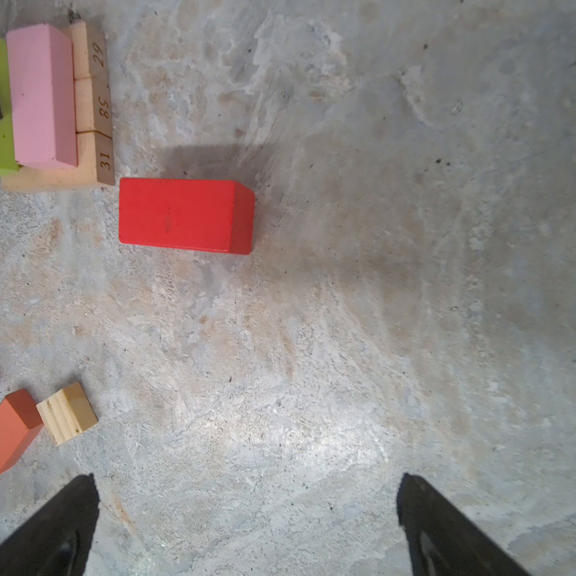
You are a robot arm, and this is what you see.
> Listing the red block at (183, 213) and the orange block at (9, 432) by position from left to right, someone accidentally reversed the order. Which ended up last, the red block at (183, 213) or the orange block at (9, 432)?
the orange block
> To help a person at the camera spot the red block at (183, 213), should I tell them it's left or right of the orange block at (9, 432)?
right
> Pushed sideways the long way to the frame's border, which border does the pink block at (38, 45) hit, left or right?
right
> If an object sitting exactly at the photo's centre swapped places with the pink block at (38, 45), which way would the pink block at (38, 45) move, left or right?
right
